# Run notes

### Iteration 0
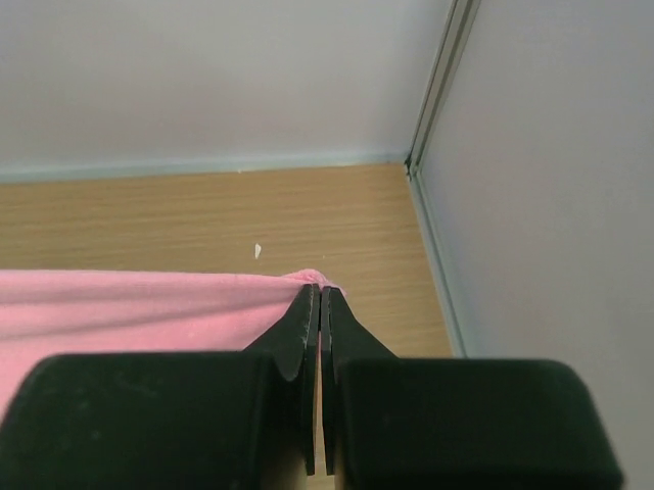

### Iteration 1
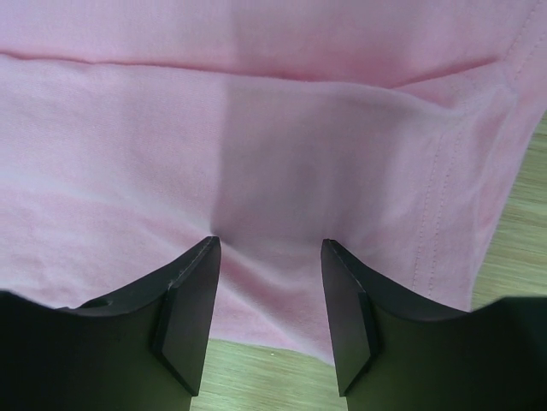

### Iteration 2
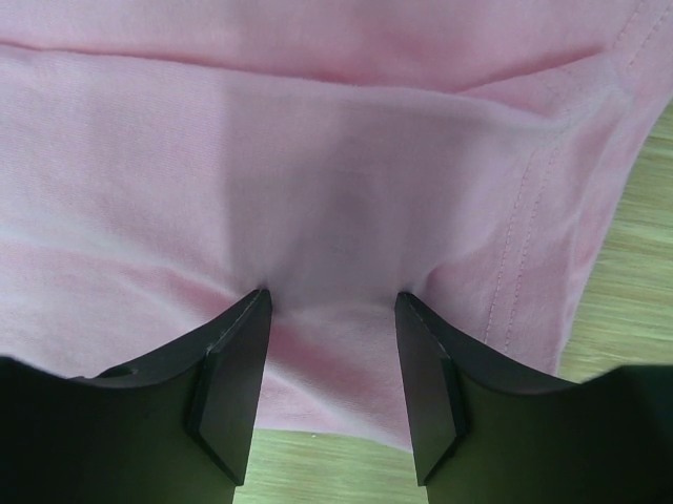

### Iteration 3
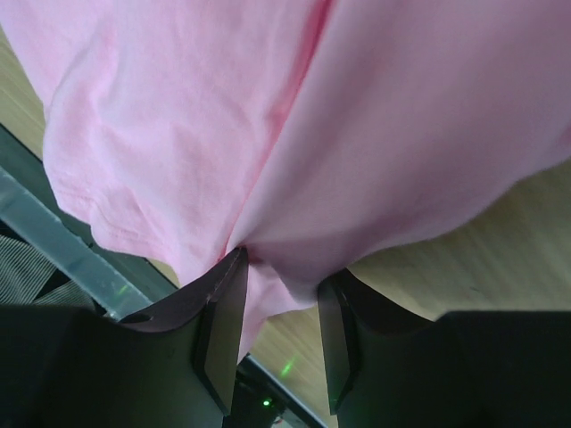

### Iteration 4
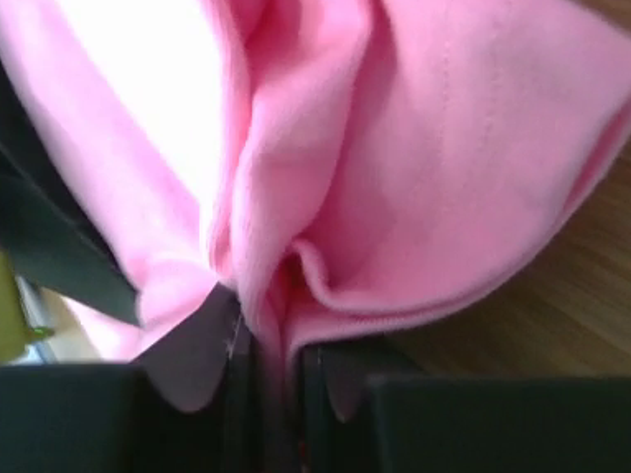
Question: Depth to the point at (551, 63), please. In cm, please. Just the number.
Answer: 7.9

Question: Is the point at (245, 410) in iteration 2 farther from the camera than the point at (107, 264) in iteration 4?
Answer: nope

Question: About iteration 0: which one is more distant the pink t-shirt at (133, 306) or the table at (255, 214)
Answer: table

